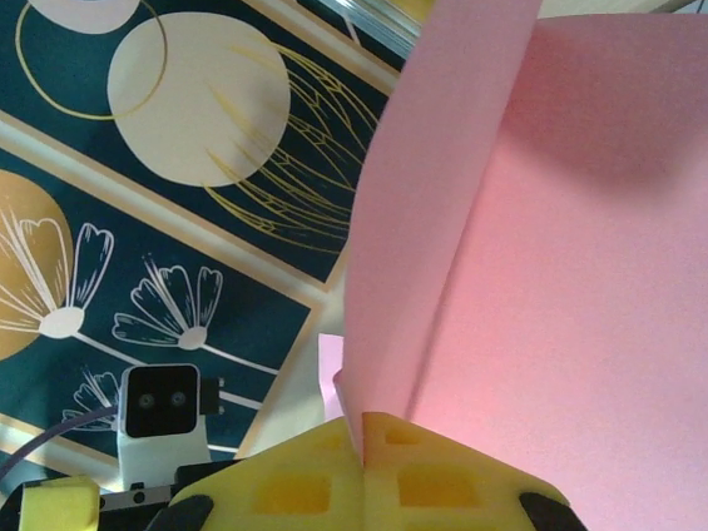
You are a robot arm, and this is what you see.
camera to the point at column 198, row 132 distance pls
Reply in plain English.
Somewhere near 0.704 meters.
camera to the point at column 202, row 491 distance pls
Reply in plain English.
Somewhere near 0.066 meters.
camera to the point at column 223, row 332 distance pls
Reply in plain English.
Somewhere near 0.714 meters.
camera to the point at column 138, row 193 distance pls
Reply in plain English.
Somewhere near 0.681 meters.
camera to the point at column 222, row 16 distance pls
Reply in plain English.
Somewhere near 0.709 meters.
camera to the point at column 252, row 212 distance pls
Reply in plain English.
Somewhere near 0.726 meters.
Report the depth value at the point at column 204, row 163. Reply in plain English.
Roughly 0.707 meters from the viewpoint.
